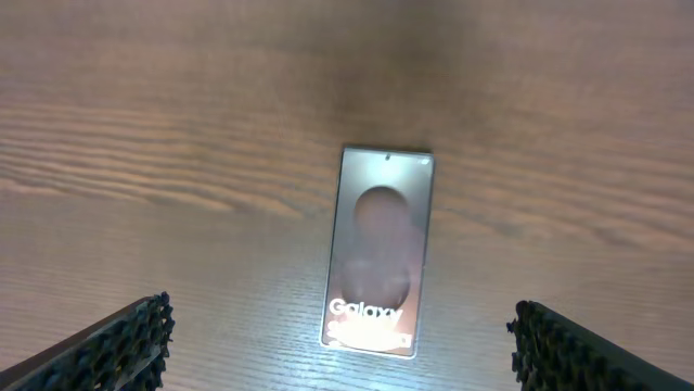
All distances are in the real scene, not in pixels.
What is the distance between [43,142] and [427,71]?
0.350 metres

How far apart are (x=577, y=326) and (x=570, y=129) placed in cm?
26.5

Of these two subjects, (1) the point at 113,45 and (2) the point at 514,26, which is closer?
(2) the point at 514,26

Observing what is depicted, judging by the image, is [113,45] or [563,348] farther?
[113,45]

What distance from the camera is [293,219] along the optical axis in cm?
30.0

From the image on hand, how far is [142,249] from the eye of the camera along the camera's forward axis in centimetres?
30.6

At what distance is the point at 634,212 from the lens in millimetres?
284

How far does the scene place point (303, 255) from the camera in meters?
0.298

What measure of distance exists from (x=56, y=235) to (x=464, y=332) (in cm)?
36.4

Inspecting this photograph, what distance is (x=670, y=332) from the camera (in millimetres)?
277

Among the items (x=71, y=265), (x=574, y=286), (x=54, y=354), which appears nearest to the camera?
(x=54, y=354)

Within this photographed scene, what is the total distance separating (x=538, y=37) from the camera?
29.6cm

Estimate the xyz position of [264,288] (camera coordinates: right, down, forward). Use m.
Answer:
(-0.072, 0.078, 0.298)

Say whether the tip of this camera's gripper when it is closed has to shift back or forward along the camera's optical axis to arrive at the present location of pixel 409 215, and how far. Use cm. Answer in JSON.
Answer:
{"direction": "forward", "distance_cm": 19.0}

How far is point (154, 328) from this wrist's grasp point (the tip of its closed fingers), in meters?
0.048

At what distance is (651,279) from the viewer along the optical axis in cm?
28.0

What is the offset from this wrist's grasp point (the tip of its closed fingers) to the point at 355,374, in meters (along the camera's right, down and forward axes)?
(0.006, 0.113, 0.195)

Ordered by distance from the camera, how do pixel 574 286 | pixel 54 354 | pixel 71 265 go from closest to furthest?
pixel 54 354 < pixel 574 286 < pixel 71 265

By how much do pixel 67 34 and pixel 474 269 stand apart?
0.420 meters

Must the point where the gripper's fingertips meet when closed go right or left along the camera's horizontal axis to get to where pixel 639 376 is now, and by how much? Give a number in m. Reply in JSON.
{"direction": "right", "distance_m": 0.050}

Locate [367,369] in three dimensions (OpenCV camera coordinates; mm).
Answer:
(14, 143, 290)

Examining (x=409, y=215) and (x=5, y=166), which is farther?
(x=5, y=166)

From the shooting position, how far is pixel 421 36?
0.990 ft

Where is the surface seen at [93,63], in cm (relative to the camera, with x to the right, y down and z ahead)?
(-23.4, -12.1, 31.8)

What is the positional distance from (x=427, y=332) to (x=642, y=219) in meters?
0.197

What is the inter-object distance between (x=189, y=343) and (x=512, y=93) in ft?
1.136

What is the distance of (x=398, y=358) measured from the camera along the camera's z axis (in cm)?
28.9
